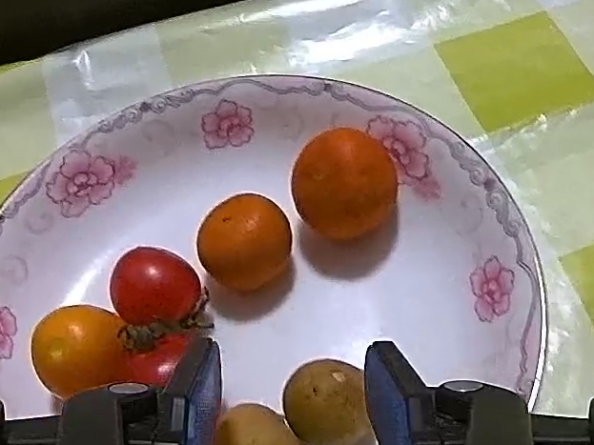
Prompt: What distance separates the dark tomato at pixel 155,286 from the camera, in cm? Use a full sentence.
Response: Measured from the camera, the dark tomato at pixel 155,286 is 21.3 cm away.

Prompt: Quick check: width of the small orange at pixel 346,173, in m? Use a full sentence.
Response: To fit around the small orange at pixel 346,173, the fingers should spread 0.034 m.

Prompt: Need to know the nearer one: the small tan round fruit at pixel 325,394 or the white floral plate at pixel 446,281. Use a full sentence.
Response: When the small tan round fruit at pixel 325,394 and the white floral plate at pixel 446,281 are compared by distance to the camera, the closer is the small tan round fruit.

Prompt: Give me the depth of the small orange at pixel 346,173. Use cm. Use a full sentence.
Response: The small orange at pixel 346,173 appears at a camera distance of 22.0 cm.

